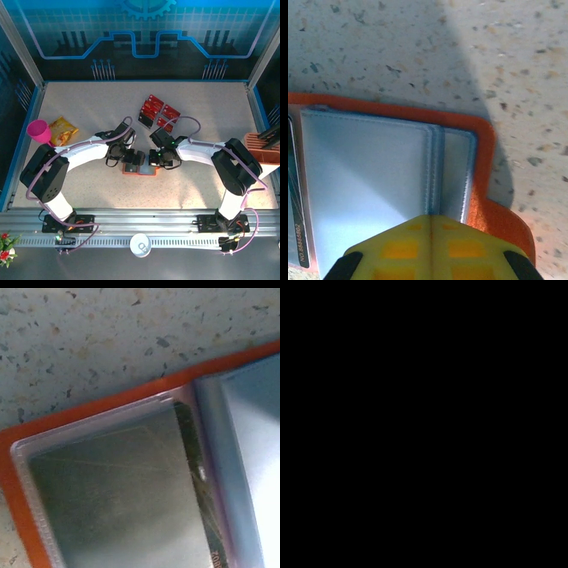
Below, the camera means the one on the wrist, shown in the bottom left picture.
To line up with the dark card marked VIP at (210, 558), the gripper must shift right.
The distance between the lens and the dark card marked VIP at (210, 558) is 12.5 cm.
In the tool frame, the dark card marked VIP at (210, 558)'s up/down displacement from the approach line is 3.0 cm down.
